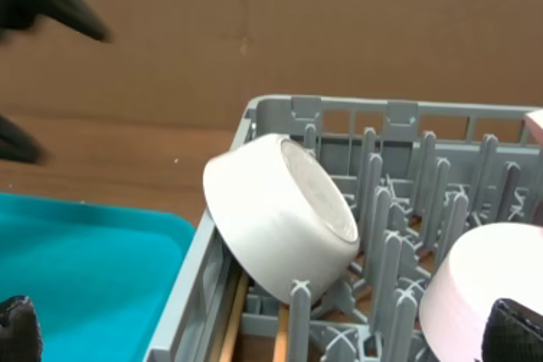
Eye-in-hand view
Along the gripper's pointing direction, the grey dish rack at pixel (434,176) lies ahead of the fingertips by 28.9 centimetres.
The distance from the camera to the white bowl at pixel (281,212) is 26.7 centimetres.
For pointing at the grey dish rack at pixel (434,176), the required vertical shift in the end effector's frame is down.
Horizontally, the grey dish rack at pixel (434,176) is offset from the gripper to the right.
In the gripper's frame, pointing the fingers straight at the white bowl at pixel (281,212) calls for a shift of 1.2 centimetres to the right and 7.2 centimetres down.
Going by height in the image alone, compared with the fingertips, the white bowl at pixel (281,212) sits higher.
